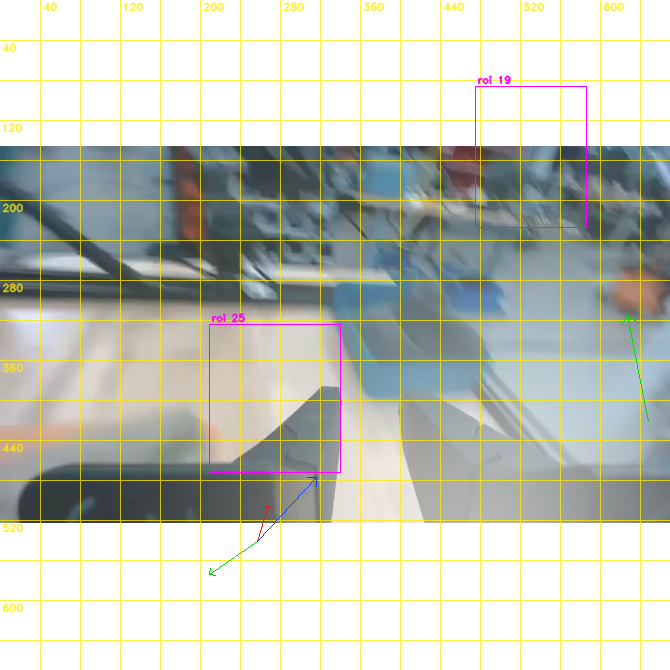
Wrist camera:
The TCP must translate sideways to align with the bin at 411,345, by 10 centimeters to the right.
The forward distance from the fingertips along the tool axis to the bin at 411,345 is 38 centimeters.
